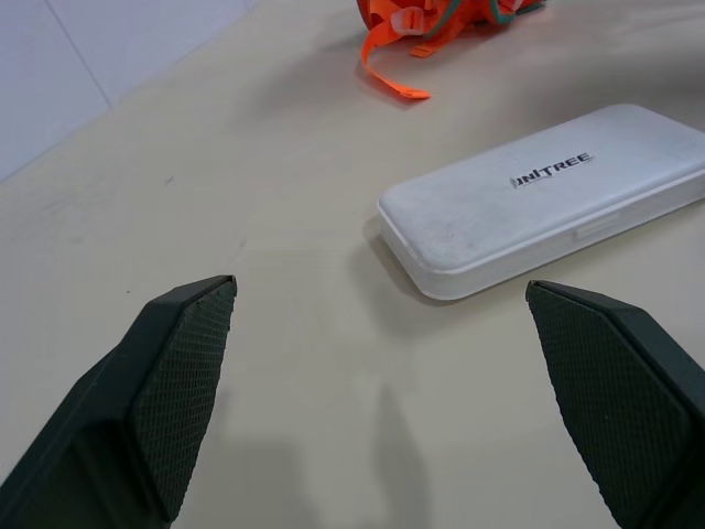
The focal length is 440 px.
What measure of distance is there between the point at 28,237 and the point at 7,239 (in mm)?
21

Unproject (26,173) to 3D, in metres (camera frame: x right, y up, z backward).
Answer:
(-0.329, 0.093, -0.431)

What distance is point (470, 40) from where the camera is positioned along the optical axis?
16.62 inches

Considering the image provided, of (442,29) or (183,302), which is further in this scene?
(442,29)

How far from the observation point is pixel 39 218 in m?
0.357

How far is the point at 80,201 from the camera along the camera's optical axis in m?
0.363

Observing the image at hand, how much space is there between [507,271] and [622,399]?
0.131 m

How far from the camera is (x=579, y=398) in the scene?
8.2 cm

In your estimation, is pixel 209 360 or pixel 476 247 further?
pixel 476 247

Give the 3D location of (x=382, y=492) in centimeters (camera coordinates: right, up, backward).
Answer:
(1.1, -8.1, -15.5)

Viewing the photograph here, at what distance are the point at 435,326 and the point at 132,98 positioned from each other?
504 millimetres

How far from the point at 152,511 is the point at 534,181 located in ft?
0.668

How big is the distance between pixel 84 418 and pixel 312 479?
4.86 inches

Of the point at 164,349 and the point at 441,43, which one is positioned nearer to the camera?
the point at 164,349

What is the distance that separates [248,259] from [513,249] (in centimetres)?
15.0

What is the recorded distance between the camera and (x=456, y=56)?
0.402 m

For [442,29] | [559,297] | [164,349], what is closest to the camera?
[164,349]

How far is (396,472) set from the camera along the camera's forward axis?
159mm

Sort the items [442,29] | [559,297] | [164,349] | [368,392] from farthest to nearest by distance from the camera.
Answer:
[442,29] → [368,392] → [559,297] → [164,349]

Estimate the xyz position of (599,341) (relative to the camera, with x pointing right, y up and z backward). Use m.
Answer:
(0.043, -0.013, -0.075)

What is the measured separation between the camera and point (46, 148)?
45.8 cm

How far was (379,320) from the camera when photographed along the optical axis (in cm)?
20.8

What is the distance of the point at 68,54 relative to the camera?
1.487 feet
